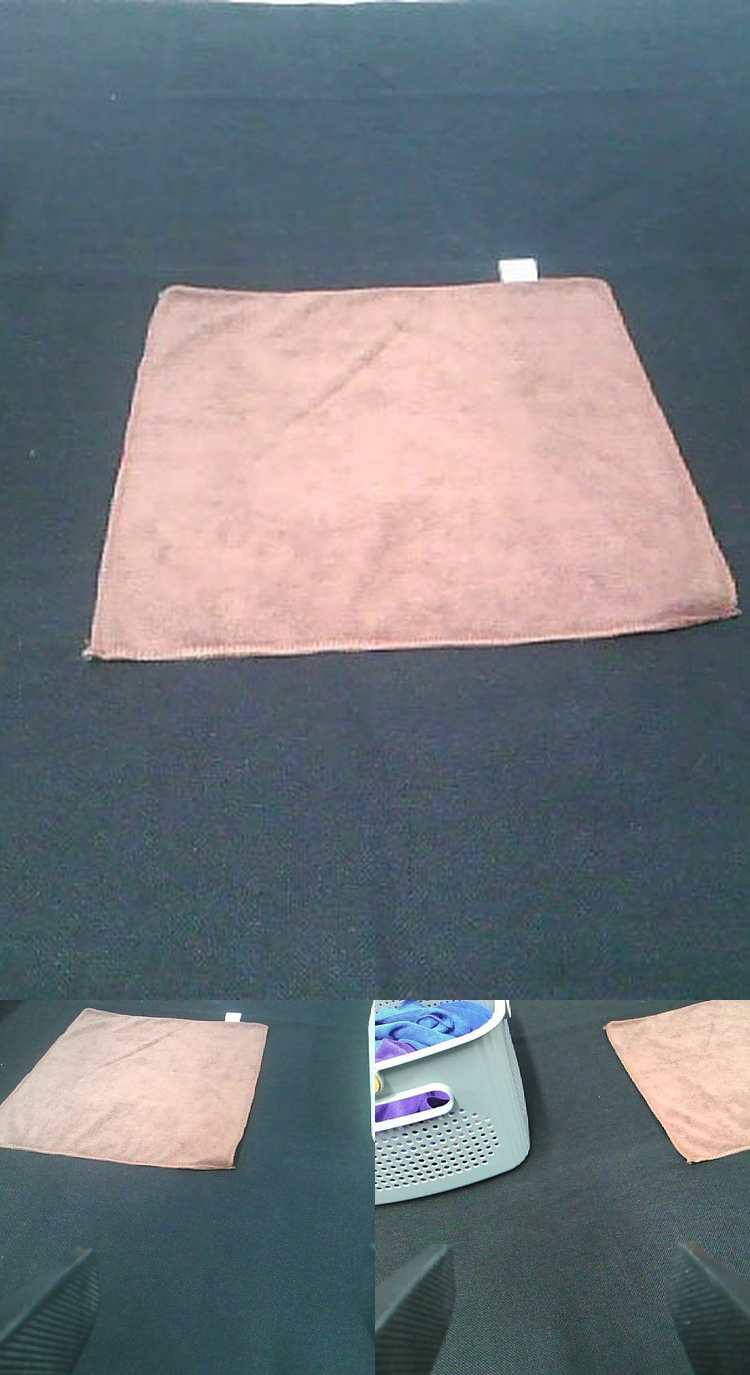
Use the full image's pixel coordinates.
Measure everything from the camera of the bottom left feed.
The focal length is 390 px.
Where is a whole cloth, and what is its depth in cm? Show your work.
Location: (134, 1086)
Opposite edges: (23, 1079), (253, 1099)
Size in the image = √((253 - 23)² + (1099 - 1079)²) = 231 px
Actual size ≈ 33.5 cm
Depth = focal length × actual size / size in the image = 390 × 33.5 / 231 = 56.6 cm
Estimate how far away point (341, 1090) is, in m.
0.55
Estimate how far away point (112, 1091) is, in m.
0.55
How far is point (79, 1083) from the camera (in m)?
0.56
